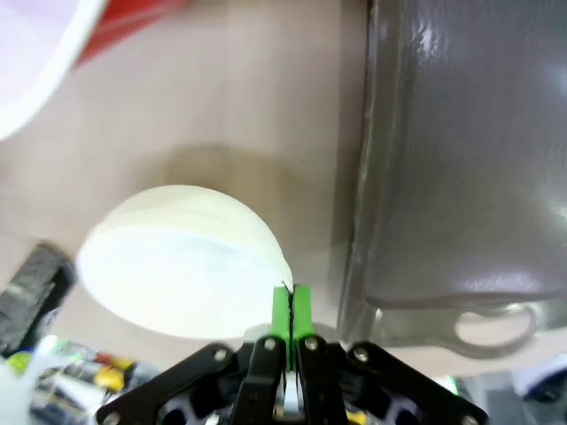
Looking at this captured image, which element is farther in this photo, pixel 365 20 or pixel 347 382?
pixel 365 20

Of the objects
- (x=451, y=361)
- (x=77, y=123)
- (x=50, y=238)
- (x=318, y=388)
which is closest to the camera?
(x=318, y=388)

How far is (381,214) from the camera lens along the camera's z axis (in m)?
0.18

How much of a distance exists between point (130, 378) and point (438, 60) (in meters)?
0.85

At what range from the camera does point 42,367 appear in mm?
515

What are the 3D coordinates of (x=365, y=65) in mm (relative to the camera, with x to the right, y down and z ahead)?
(34, -69, 129)

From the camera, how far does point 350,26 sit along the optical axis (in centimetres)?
11.9

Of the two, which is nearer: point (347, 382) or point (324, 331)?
point (347, 382)

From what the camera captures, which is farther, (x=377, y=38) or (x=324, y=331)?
(x=324, y=331)

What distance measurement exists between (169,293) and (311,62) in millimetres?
153

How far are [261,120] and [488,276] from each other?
0.624 feet

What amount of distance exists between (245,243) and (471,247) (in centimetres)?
14.8

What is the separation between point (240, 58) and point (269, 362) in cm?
12.4

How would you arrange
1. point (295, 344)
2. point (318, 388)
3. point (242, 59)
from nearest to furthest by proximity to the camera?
point (318, 388) → point (295, 344) → point (242, 59)

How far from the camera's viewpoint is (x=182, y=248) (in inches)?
6.84

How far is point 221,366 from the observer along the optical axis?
92 mm

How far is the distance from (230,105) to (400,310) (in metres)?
0.19

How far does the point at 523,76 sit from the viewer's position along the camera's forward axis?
0.12 m

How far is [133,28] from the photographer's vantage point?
0.12 metres

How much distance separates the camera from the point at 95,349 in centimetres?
35.4

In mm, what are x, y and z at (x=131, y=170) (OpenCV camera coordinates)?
(-93, -29, 174)

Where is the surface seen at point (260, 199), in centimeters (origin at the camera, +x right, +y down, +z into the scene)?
(-1.6, -1.1, 18.0)

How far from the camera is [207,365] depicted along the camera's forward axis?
9.2cm
